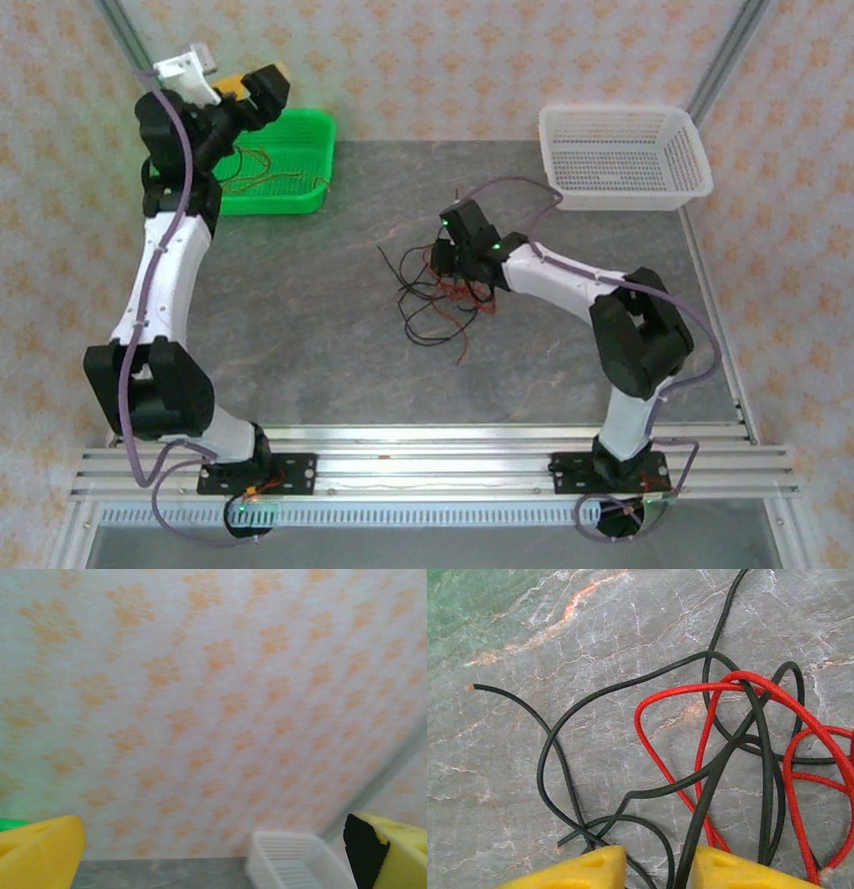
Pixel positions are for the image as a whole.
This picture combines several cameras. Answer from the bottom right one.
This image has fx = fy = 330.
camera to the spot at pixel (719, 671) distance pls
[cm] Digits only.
17.8

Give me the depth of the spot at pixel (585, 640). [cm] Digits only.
21.7

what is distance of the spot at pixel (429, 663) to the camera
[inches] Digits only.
10.9

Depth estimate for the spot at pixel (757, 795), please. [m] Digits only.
0.161

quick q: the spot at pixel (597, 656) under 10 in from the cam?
Yes.

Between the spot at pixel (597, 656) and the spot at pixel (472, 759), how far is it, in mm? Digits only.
119

